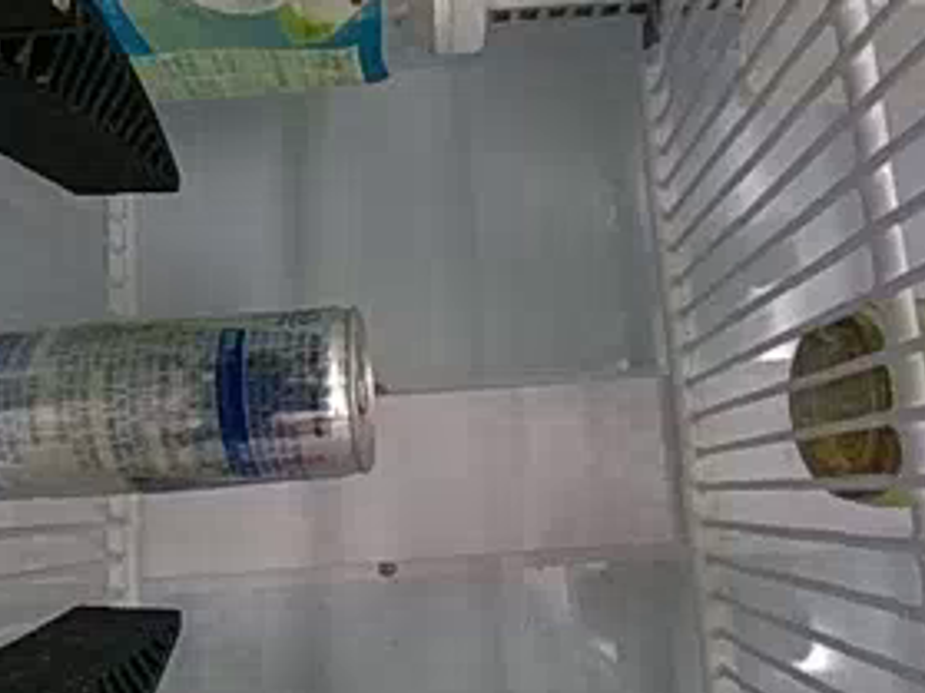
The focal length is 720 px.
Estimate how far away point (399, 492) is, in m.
0.359
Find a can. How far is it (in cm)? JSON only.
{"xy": [91, 409], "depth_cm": 19.9}
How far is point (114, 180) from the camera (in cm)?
16.6
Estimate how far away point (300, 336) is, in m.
0.206
